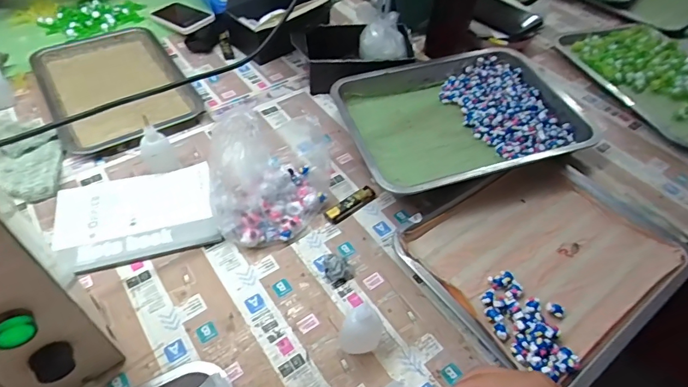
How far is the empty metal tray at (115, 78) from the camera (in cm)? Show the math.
Edges: (48, 110), (177, 65)
Actual size ~ 23.7 cm
Size in pixels = sqrt((177 - 48)**2 + (110 - 65)**2) = 137 px
Focal length ~ 430 px
Distance = focal length * actual size / size in pixels = 430 * 23.7 / 137 = 74.4 cm
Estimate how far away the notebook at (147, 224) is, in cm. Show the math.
Edges: (52, 236), (210, 205)
Actual size ~ 21.6 cm
Size in pixels = sqrt((210 - 52)**2 + (236 - 205)**2) = 161 px
Distance = focal length * actual size / size in pixels = 430 * 21.6 / 161 = 57.7 cm
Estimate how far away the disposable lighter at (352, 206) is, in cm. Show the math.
Edges: (327, 220), (373, 190)
Actual size ~ 7.8 cm
Size in pixels = sqrt((373 - 327)**2 + (220 - 190)**2) = 55 px
Distance = focal length * actual size / size in pixels = 430 * 7.8 / 55 = 61.0 cm
